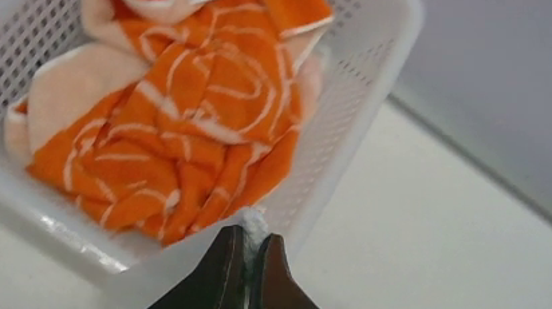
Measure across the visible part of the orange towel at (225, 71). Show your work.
Actual size ≈ 20.6 cm
Edges: (85, 27), (313, 100)
Size in the image = √((313 - 85)² + (100 - 27)²) = 239 px
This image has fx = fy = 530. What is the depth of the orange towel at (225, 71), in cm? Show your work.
Depth = focal length · actual size / size in the image = 530 · 20.6 / 239 = 45.7 cm
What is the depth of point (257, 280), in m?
0.105
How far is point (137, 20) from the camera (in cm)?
43.5
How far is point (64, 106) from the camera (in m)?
0.414
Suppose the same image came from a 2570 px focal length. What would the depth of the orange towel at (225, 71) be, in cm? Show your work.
Depth = focal length · actual size / size in the image = 2570 · 20.6 / 239 = 221.5 cm
